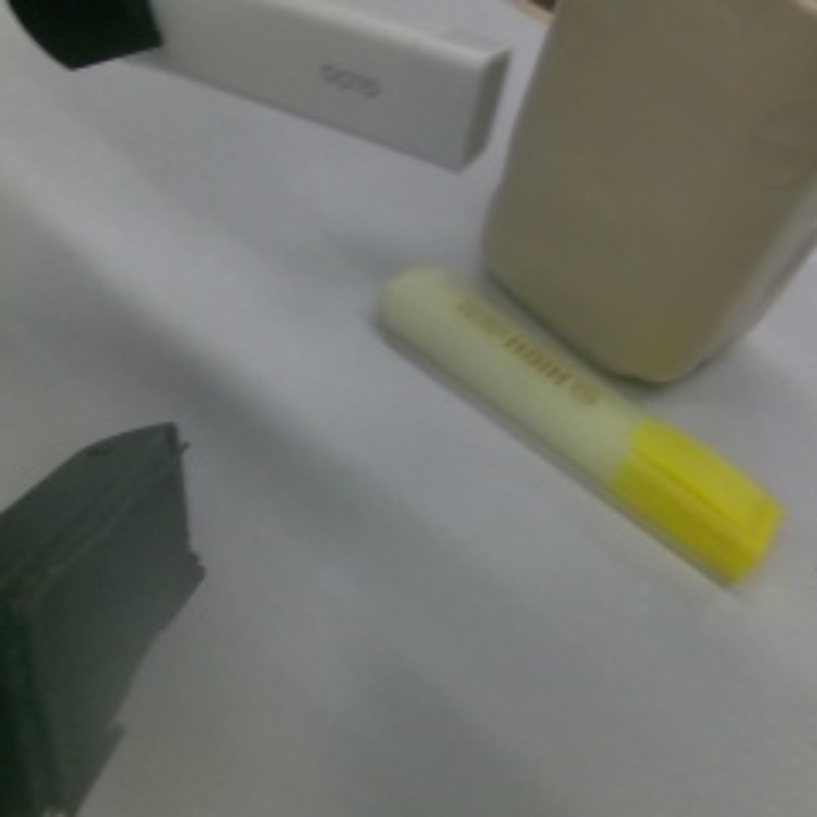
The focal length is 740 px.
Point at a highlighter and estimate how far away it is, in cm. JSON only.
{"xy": [587, 417], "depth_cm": 19.0}
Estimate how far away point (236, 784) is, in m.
0.123
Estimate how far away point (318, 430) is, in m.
0.181
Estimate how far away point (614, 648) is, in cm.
16.0
